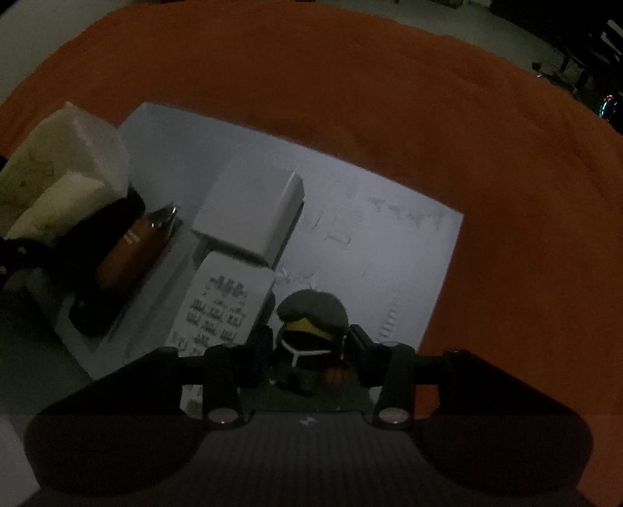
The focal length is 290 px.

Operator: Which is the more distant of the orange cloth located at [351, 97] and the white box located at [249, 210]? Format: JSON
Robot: {"result": "orange cloth"}
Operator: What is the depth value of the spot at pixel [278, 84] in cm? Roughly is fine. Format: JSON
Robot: {"result_cm": 29}
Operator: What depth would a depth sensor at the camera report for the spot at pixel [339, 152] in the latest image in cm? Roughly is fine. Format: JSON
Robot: {"result_cm": 24}
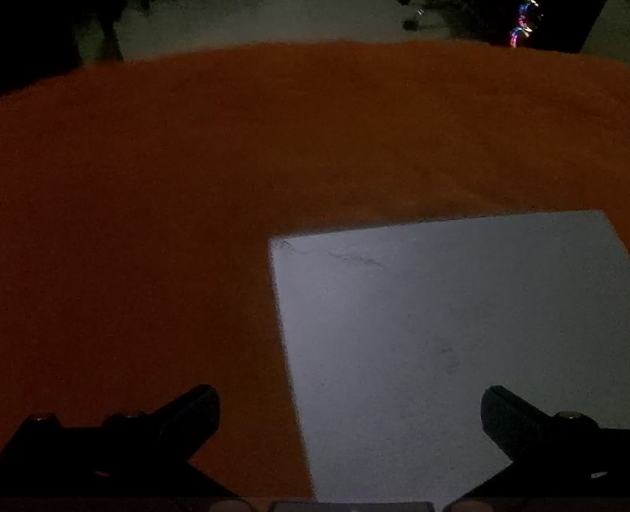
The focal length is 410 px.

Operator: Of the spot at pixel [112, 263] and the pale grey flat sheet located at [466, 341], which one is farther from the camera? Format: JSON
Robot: {"result": "spot at pixel [112, 263]"}
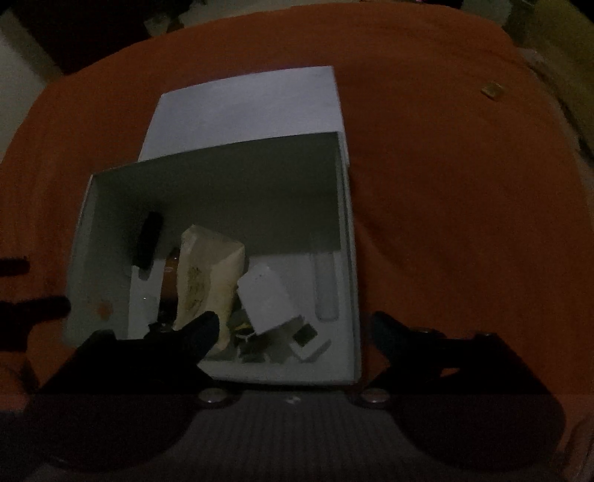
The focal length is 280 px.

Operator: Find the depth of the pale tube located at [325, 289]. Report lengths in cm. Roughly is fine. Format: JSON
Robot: {"result_cm": 35}
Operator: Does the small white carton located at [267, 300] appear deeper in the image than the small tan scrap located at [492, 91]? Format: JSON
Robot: {"result": false}
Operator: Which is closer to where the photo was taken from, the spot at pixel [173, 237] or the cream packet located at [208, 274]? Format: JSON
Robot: {"result": "cream packet located at [208, 274]"}
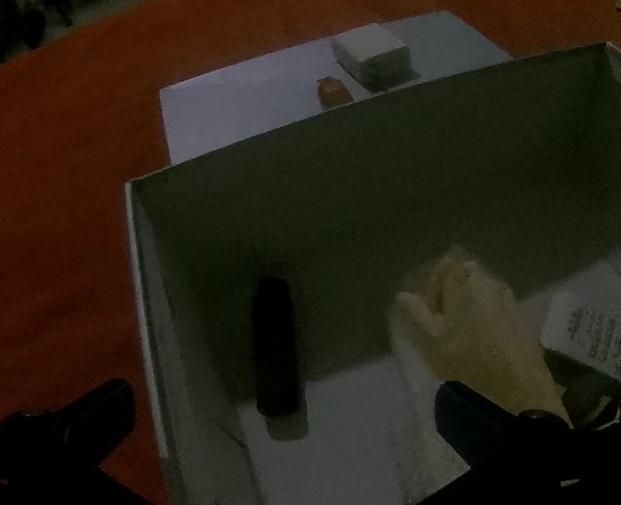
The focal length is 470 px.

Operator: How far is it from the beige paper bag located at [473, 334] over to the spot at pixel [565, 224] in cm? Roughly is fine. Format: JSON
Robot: {"result_cm": 17}
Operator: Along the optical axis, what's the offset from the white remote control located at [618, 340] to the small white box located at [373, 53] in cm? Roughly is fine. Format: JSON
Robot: {"result_cm": 15}
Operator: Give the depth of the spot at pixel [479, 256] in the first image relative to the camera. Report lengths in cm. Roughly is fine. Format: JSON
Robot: {"result_cm": 20}
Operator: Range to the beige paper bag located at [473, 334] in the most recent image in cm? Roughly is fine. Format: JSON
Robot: {"result_cm": 23}
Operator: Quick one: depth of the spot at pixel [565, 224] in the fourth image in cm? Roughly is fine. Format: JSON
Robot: {"result_cm": 33}
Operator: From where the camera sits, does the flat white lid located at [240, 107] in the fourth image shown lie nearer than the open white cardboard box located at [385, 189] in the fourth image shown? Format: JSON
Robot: {"result": false}
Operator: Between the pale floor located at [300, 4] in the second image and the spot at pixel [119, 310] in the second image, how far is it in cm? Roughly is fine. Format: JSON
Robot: {"result_cm": 195}
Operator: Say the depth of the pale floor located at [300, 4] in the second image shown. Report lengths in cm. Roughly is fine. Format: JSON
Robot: {"result_cm": 177}
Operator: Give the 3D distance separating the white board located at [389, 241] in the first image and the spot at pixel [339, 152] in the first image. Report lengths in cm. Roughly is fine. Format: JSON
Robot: {"result_cm": 11}
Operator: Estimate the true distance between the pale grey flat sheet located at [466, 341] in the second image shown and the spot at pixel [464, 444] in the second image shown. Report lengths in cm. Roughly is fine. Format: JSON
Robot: {"result_cm": 7}
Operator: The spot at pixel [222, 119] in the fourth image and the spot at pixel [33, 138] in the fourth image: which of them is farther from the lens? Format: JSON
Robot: {"result": "spot at pixel [33, 138] in the fourth image"}
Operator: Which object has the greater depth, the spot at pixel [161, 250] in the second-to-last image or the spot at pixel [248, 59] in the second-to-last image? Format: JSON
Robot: {"result": "spot at pixel [248, 59] in the second-to-last image"}
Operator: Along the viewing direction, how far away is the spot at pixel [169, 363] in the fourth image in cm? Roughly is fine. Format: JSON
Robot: {"result_cm": 19}
